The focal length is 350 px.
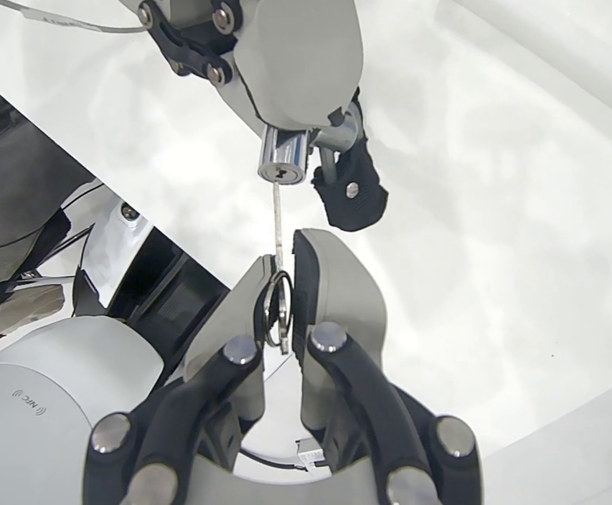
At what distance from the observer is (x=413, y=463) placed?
62 millimetres

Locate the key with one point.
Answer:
[278,214]

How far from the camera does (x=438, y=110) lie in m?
0.344

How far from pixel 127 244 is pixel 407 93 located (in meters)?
0.705

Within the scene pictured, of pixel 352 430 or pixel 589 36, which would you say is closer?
pixel 352 430

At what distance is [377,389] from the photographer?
0.076m

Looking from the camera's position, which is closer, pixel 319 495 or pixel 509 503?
pixel 319 495

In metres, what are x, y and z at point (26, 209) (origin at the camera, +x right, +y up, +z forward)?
(-0.518, 0.079, 0.601)

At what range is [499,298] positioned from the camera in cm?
39.9

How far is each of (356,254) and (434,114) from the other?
0.173 m

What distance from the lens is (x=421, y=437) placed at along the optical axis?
7.2cm

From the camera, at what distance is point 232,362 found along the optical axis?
0.083 m

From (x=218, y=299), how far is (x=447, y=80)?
2.371 ft

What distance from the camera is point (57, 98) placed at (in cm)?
41.8

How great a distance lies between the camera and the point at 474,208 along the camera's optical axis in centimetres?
37.0

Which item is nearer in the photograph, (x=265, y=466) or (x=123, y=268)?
(x=123, y=268)

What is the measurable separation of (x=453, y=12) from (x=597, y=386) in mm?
462

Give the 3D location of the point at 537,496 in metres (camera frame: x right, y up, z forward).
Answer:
(0.919, -0.969, 1.298)
